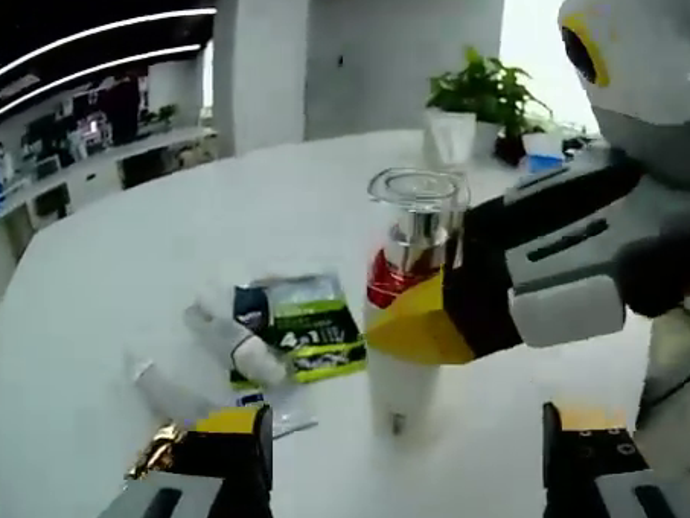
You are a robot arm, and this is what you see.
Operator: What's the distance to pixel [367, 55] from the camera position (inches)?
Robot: Maybe 105.6 in.
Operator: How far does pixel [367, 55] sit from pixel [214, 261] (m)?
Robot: Straight line: 3.022 m.
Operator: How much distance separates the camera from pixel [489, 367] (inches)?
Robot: It's about 9.3 in away.
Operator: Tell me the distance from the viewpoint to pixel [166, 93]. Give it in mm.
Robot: Looks like 4088 mm.
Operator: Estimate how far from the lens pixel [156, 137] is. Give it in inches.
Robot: 95.0 in or so.
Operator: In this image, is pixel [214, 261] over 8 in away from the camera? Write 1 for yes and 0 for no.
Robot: 1
